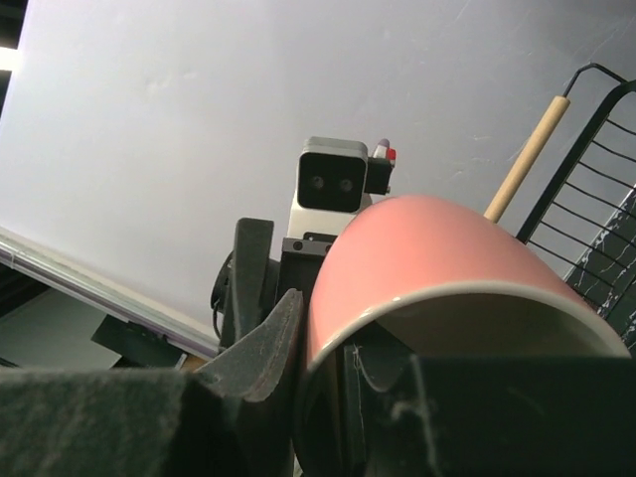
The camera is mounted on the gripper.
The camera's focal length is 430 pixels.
How far apart are the surface at 301,214 and the surface at 419,184 in real space, point to point?
A. 17.8 inches
B. 12.4 inches
-> A.
Which has the larger distance to the camera, the surface at 419,184 or the surface at 301,214?
A. the surface at 419,184
B. the surface at 301,214
-> A.
am i right that the surface at 332,197 is further from camera than the surface at 391,132
A. No
B. Yes
-> A.
What's the distance to the surface at 310,82 from the camera position?
A. 41.6 inches
B. 26.4 inches
C. 65.6 inches
-> B.
How far into the scene is the surface at 258,158, counting from the camera?
A. 14.3 inches
B. 55.8 inches
C. 110.2 inches
D. 28.3 inches
-> D.
